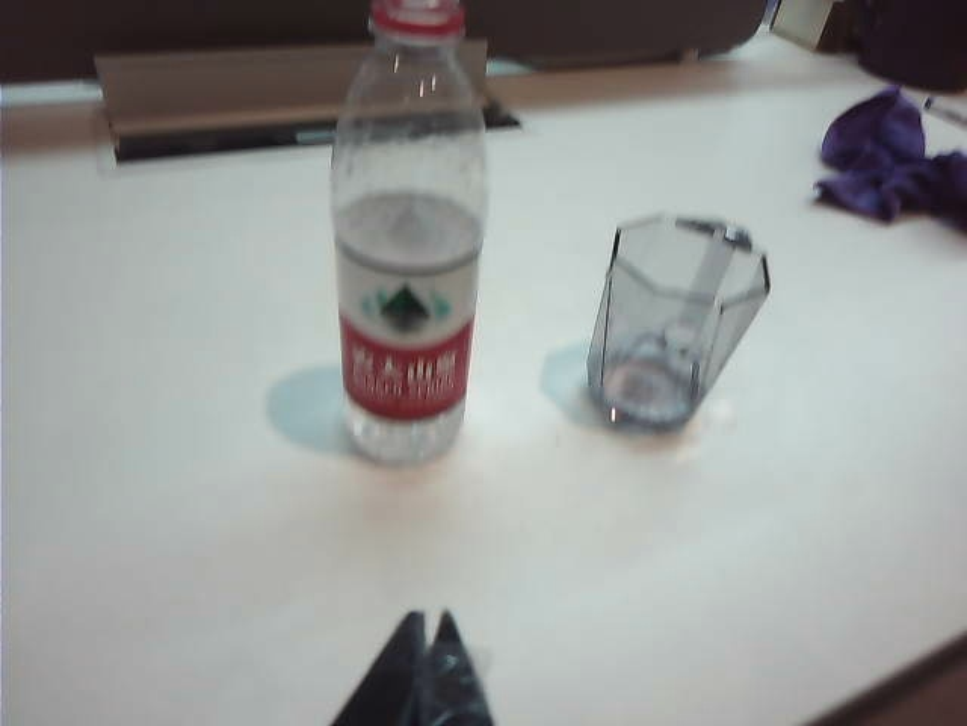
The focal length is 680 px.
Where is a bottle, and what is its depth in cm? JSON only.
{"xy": [408, 286], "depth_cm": 27.6}
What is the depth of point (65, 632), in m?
0.27
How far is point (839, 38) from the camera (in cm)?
101.7
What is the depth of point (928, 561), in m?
0.34
